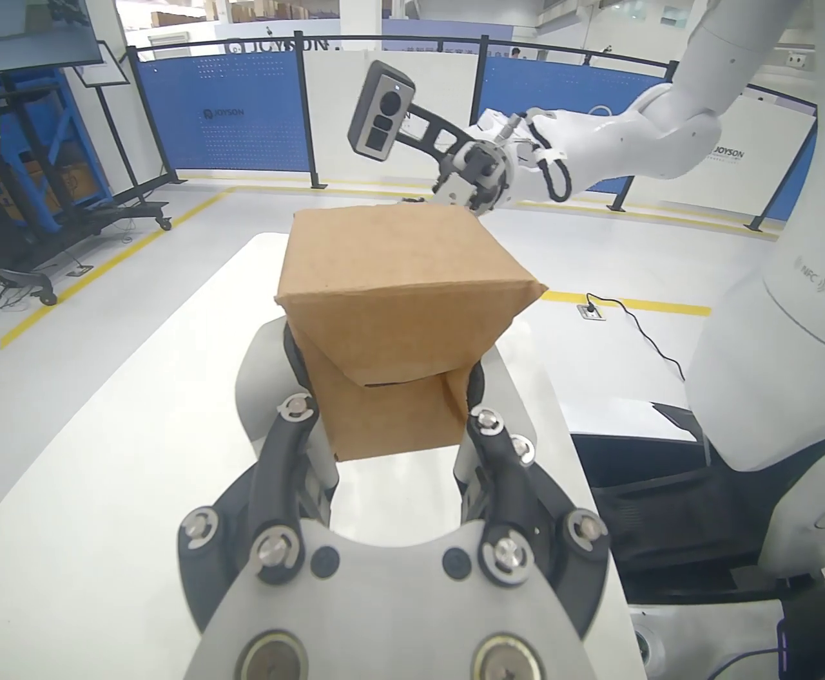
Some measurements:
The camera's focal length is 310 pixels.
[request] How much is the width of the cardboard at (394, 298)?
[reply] Something like 67 mm.
